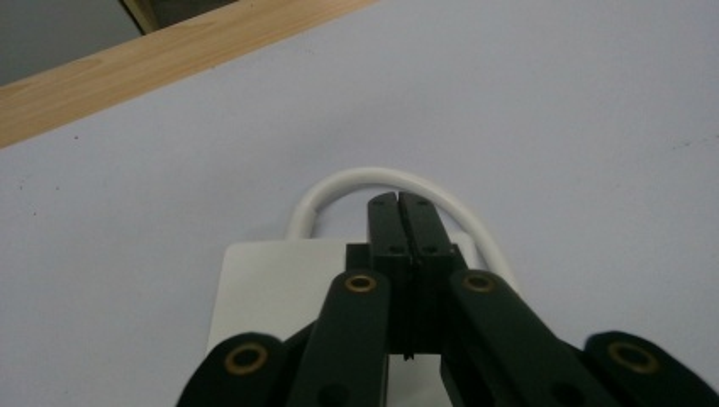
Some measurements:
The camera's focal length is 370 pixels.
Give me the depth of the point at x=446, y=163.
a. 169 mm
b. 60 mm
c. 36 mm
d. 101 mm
a
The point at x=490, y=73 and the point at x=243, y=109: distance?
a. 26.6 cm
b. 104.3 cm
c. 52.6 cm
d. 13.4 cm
d
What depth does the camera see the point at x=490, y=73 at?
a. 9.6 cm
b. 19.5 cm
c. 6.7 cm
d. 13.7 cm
b
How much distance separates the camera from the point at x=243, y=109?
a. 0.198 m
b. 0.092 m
a
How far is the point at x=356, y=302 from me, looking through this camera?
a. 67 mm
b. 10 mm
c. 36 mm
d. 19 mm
a
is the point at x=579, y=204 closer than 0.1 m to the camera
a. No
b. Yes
a
